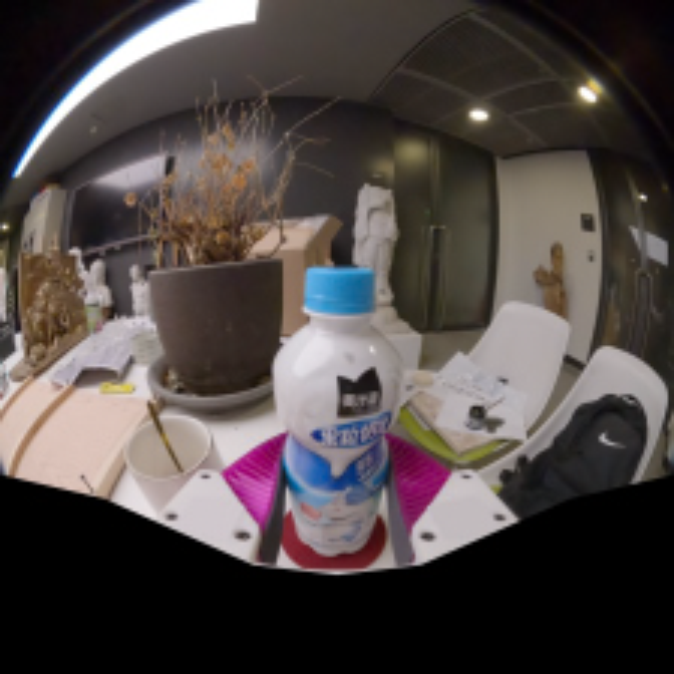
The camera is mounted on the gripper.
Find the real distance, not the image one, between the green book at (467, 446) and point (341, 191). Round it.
~243 centimetres
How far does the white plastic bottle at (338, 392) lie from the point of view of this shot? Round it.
~9 centimetres
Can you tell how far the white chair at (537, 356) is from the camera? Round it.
~75 centimetres
